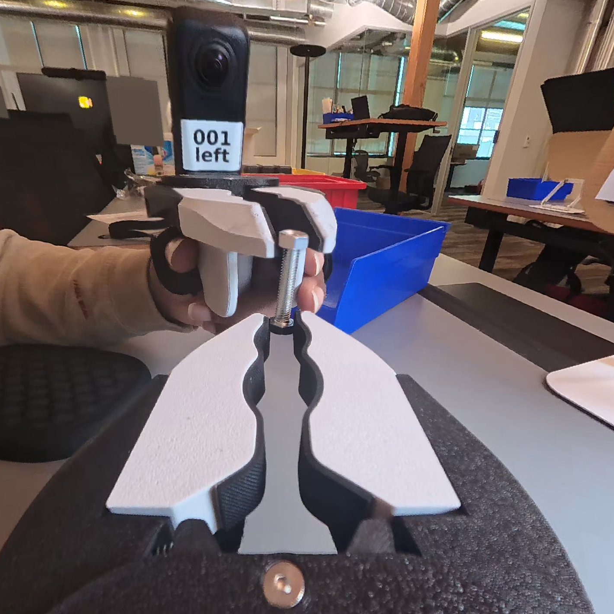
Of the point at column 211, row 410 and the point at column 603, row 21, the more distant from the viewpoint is the point at column 603, row 21.
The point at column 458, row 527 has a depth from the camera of 2.3 inches.
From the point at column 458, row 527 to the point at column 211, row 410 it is 2.2 inches.
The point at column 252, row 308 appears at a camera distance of 8.4 inches.
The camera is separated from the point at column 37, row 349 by 12.4 inches.
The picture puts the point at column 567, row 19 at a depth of 172.0 inches.
